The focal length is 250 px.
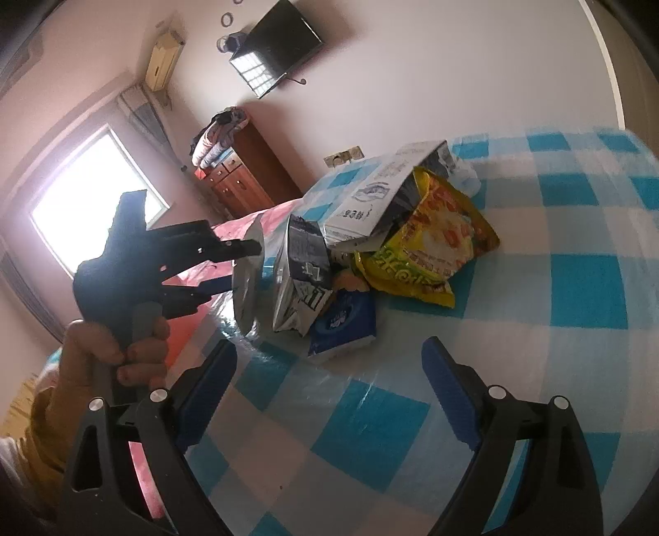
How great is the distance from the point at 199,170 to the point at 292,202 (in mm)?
1988

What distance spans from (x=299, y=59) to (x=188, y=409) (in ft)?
5.416

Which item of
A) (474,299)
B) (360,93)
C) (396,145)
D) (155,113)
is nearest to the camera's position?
(474,299)

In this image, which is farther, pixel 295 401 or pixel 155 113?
pixel 155 113

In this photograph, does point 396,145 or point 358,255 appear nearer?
point 358,255

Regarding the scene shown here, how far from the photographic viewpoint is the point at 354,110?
133.0 cm

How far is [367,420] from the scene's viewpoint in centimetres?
13.1

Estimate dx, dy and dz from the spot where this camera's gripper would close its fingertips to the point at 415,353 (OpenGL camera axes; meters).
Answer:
(0.051, -0.014, -0.017)

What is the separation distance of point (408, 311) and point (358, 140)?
160.9cm

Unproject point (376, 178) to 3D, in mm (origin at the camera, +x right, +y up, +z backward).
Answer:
(39, 82, -210)

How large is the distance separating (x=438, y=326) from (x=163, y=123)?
3.280m

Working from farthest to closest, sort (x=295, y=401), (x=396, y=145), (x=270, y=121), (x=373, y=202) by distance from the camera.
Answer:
(x=270, y=121) > (x=396, y=145) > (x=373, y=202) > (x=295, y=401)

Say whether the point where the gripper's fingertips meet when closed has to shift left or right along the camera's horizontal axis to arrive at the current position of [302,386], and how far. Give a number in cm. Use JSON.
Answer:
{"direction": "left", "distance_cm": 2.3}

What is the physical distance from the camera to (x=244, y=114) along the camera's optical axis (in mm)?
1722

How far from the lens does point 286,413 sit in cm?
16.4

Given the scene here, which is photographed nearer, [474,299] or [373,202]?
[474,299]

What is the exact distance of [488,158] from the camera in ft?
0.794

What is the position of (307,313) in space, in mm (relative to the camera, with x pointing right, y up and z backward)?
(-18, -31, -190)

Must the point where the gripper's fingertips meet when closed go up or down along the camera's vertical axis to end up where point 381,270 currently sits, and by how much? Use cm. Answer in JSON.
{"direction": "up", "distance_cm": 3.8}

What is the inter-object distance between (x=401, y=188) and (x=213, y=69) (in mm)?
2343

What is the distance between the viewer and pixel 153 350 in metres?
0.147

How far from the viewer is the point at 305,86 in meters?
1.329

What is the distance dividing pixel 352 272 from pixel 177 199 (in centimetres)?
295.3

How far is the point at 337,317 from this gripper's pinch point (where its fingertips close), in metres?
0.056

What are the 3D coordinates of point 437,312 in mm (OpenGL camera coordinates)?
(70, -26, -157)

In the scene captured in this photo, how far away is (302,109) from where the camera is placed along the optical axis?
149.9 cm

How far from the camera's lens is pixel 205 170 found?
2172 millimetres
